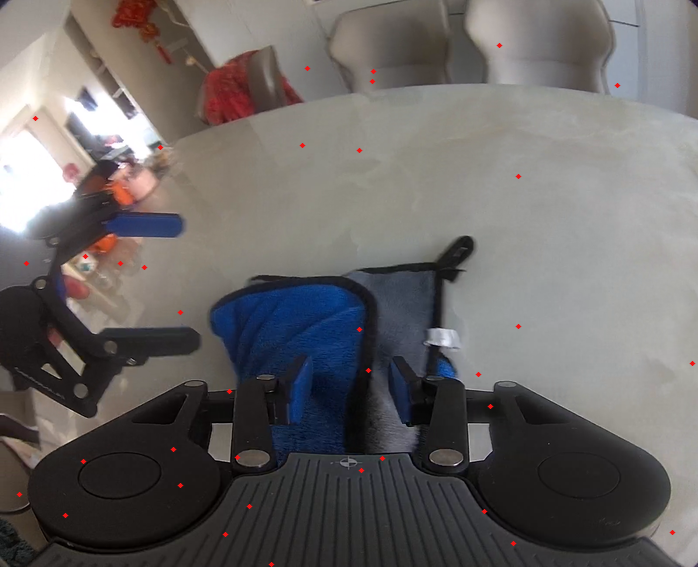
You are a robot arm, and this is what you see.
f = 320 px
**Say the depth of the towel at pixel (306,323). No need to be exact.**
18 cm

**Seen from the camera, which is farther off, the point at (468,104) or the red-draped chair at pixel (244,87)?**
the red-draped chair at pixel (244,87)

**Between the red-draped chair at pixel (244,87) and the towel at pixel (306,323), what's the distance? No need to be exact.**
119 cm

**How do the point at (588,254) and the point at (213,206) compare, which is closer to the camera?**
the point at (588,254)

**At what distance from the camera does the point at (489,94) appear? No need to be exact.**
35 cm

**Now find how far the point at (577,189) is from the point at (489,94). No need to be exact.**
22 cm

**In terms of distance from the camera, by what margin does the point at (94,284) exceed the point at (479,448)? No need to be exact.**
36 cm

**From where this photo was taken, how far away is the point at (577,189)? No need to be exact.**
21 cm

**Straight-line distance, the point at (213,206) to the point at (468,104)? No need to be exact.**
37 cm

